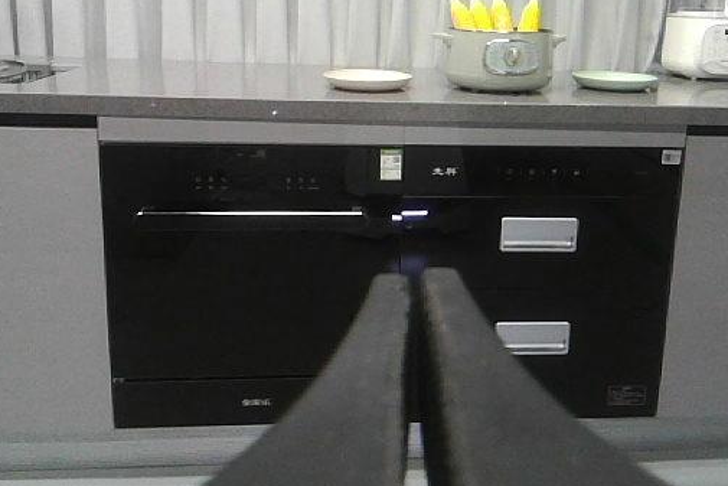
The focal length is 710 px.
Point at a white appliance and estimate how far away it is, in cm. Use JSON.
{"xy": [709, 12], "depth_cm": 190.9}
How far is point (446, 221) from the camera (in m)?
1.478
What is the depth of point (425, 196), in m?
1.462
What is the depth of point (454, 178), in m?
1.459
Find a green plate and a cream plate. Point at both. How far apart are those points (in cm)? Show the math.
Green plate: pixel (614, 81), depth ≈ 163.3 cm
Cream plate: pixel (368, 80), depth ≈ 162.1 cm
Offset in the image plane ≈ 56.3 cm
Depth offset = 163.3 − 162.1 = 1.2 cm
Distance = √(offset in the image plane² + depth offset²) = √(56.3² + 1.2²) = 56.3 cm
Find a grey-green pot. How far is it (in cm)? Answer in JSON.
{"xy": [498, 62], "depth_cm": 150.3}
